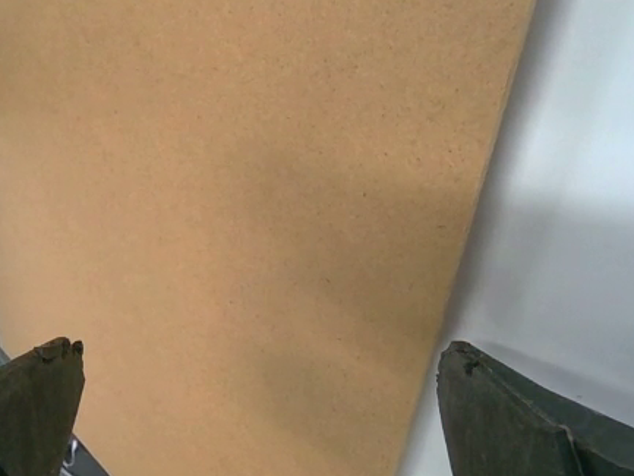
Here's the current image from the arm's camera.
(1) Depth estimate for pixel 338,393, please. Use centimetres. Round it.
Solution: 20cm
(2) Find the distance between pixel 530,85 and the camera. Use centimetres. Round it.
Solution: 14cm
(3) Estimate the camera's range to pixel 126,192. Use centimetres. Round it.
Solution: 25cm
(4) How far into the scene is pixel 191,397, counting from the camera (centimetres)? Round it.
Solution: 26cm
